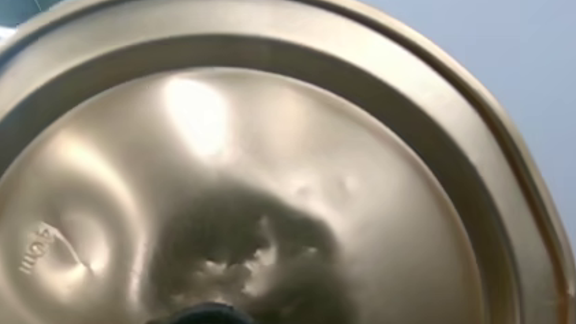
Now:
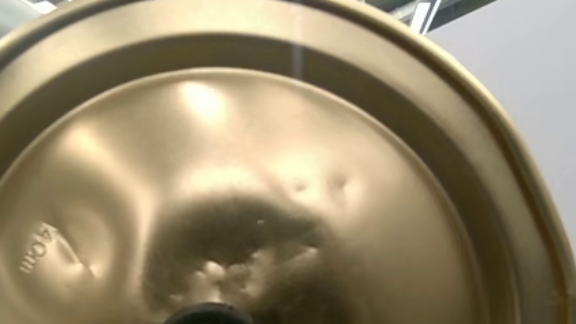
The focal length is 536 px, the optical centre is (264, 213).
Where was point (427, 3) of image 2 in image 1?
out of view
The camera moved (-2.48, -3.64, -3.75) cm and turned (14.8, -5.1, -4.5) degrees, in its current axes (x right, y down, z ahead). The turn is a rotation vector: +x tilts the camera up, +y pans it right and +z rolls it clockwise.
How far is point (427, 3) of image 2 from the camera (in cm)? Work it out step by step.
Match in image 1: out of view, so can't triangulate
Depth by eye ~ 407.2 cm
